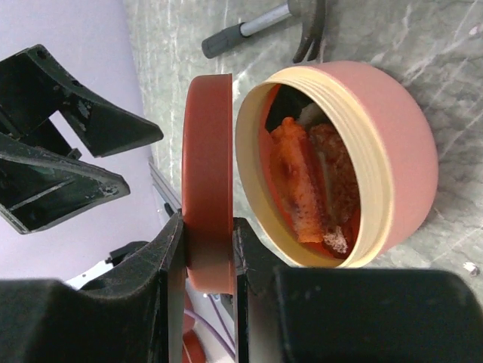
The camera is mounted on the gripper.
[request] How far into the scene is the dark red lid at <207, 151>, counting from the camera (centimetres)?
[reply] Around 12.5 cm
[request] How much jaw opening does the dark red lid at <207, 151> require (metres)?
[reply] Around 0.019 m
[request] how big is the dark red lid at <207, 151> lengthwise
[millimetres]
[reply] Around 94 mm
